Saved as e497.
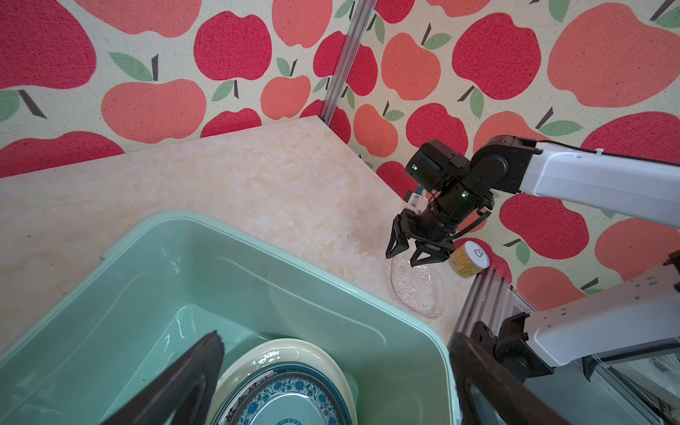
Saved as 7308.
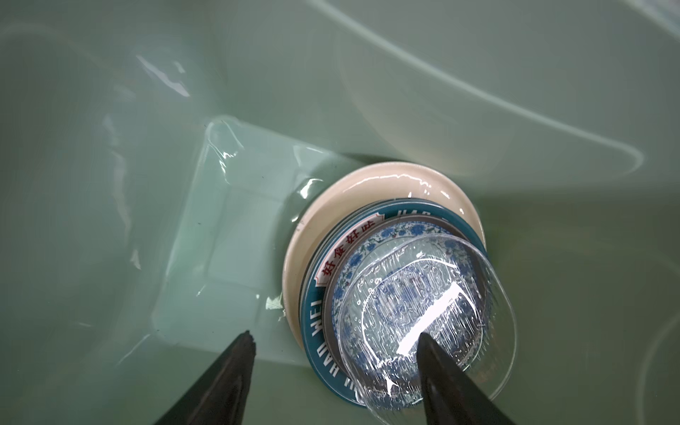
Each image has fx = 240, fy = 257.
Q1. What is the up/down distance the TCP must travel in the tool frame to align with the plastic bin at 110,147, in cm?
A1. up: 5.8

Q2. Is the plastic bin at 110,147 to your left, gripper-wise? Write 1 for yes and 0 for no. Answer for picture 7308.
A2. 1

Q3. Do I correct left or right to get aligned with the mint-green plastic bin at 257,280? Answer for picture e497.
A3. left

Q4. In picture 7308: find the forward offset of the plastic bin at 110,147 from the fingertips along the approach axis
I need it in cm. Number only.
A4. 6.2

